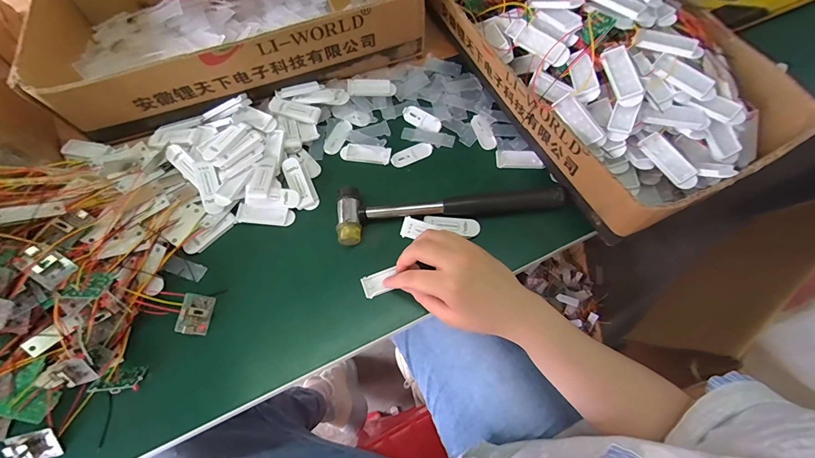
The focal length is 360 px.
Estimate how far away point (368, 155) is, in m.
0.414
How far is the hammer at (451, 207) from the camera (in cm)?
37.9
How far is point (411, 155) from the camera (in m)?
0.415
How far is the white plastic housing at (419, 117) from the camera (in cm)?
43.3
